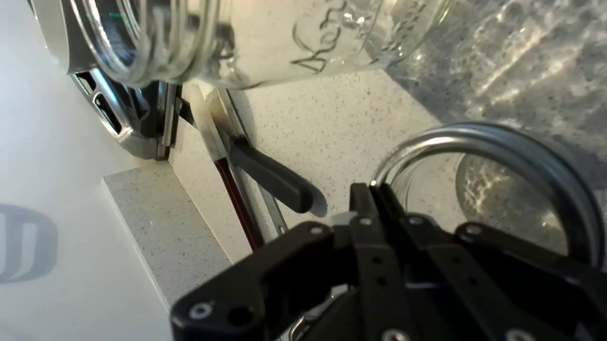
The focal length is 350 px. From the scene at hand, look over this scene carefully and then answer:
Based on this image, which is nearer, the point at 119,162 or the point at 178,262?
the point at 178,262

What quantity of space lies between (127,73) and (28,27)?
2.624 feet

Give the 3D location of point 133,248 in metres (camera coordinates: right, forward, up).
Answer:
(-0.248, 0.501, -0.111)

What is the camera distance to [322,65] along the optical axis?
0.515ft

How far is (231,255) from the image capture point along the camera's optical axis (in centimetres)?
51.9

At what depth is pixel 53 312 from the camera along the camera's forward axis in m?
0.423

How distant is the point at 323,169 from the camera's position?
1.035 ft

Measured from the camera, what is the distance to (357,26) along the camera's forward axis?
14.6cm

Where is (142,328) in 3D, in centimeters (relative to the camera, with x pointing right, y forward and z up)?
(-20.8, 44.4, -20.1)

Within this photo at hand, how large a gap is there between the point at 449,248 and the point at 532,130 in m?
0.122

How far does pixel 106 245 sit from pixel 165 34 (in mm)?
479

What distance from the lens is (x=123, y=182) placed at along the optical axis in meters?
0.547

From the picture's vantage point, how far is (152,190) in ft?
1.826

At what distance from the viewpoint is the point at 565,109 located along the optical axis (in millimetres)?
172

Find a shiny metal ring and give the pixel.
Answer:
[521,147]

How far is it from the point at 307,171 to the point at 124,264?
0.323 meters

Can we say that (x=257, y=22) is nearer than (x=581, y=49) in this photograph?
Yes

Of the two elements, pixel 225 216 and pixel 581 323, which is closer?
pixel 581 323
